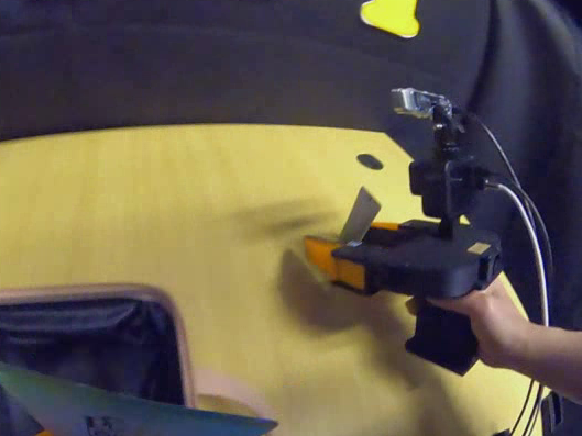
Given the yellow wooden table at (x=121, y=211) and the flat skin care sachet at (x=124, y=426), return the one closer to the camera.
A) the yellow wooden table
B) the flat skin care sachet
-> B) the flat skin care sachet
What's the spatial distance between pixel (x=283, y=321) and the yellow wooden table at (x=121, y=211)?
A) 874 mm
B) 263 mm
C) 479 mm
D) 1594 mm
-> B) 263 mm
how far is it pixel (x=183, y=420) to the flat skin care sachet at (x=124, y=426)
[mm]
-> 17 mm
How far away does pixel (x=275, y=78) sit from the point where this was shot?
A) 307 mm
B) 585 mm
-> B) 585 mm
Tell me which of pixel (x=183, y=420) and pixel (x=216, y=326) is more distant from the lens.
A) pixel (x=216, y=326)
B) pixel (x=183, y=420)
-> A) pixel (x=216, y=326)
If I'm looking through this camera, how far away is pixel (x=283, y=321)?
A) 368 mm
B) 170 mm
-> A) 368 mm
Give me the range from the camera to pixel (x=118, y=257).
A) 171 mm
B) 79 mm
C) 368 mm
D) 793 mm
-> C) 368 mm
